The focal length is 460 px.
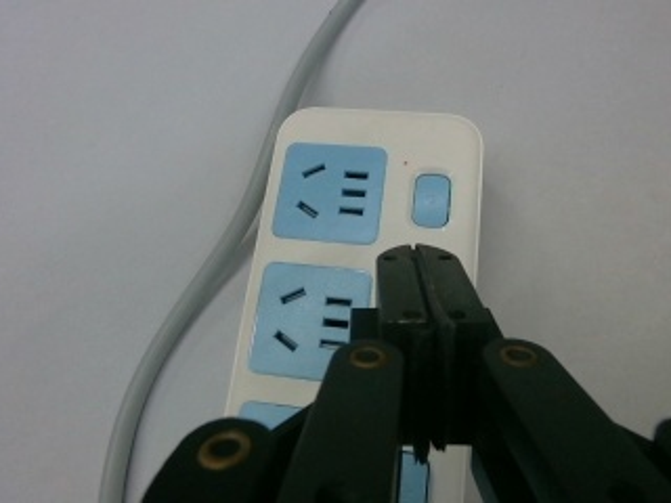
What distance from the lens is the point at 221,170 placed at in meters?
0.196

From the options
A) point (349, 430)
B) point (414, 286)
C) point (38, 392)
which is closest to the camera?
point (349, 430)

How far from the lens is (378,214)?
5.77 inches

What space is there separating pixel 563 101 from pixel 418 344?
0.493ft

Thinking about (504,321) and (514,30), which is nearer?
(504,321)

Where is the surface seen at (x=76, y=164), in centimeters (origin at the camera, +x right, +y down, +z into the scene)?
(-11.2, -3.8, 20.9)

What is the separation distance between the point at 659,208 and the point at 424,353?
138 mm

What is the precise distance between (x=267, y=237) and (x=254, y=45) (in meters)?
0.111

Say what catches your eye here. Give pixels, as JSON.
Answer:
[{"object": "strip", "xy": [374, 260]}]

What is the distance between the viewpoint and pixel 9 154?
0.710 feet

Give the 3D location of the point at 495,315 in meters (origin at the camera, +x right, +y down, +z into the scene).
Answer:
(0.058, 0.023, 0.159)

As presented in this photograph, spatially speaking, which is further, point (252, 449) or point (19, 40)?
point (19, 40)

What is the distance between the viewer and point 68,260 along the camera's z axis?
196mm

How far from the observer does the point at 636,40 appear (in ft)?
0.595

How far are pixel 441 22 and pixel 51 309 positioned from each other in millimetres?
204

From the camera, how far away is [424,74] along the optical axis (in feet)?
0.636

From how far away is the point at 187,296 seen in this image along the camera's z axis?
18.1 centimetres

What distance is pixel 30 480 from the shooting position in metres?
0.171
